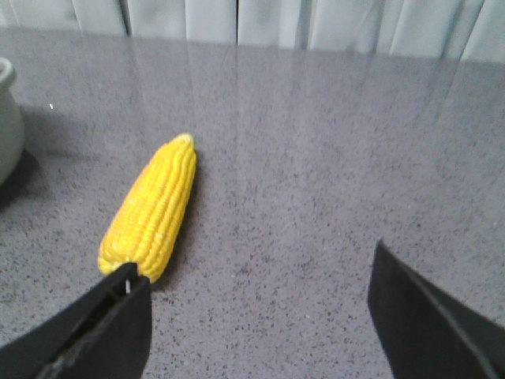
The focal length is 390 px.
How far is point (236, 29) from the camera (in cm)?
68.5
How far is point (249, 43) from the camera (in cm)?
69.7
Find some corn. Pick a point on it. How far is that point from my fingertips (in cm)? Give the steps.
Where the fingertips would meet: at (260, 287), depth ≈ 11.7 cm
Corn: at (154, 209), depth ≈ 30.3 cm
Ahead = object depth - fingertip depth = 30.3 - 11.7 = 18.6 cm
Right of the fingertips ≈ -7.8 cm
Down from the fingertips ≈ -0.9 cm
Total distance = sqrt(ahead^2 + right^2 + down^2) = sqrt(18.6^2 + (-7.8)^2 + (-0.9)^2) = 20.2 cm
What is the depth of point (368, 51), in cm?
68.4
